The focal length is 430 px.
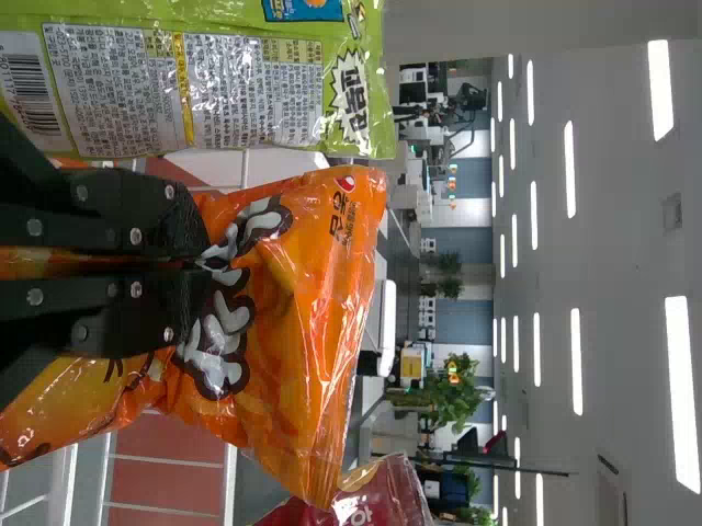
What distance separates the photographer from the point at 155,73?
19.3 centimetres

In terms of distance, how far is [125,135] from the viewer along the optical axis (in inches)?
7.91

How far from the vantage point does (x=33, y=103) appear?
0.617 ft

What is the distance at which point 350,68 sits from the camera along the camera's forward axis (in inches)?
8.90

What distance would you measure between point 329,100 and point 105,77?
0.337 feet

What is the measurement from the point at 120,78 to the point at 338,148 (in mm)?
108

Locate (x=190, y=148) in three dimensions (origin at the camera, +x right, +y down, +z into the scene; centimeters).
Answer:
(-8.3, -5.6, 21.5)

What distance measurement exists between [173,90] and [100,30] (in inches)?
1.40

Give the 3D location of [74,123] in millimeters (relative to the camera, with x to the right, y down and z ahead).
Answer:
(-128, -63, 194)

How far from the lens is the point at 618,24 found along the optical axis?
1.97m

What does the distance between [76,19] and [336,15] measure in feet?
0.38

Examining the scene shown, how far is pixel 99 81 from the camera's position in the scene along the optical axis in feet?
0.62

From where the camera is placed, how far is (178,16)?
0.622 ft

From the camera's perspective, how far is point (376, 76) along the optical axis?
24.2 cm

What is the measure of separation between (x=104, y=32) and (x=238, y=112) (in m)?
0.06

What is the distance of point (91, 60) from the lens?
18.5 centimetres

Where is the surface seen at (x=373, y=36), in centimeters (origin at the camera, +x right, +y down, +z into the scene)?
(1.0, -12.2, 23.4)

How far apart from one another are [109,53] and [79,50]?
0.01 metres
